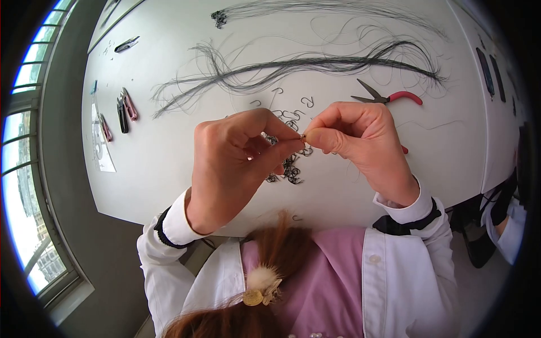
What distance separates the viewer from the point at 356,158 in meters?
0.130

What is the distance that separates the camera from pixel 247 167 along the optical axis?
12.9cm

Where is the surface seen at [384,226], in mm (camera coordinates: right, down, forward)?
(169, 88, 200)

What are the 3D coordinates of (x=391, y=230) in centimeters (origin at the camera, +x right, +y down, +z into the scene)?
(17.8, 9.2, 19.0)

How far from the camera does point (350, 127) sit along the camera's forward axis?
0.525 feet

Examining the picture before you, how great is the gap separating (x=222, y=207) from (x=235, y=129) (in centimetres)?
5.8

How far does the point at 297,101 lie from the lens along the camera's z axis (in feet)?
0.716

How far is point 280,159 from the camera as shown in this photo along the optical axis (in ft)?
0.459

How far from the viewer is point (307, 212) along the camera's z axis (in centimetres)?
24.8

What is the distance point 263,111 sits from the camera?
12.2 centimetres

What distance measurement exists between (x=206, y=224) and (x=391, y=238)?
8.05 inches

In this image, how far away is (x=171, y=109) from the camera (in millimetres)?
245

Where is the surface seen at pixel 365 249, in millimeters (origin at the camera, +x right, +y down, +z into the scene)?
(114, 97, 162)

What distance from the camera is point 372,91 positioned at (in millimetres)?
194

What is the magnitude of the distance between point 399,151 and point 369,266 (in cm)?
12.0
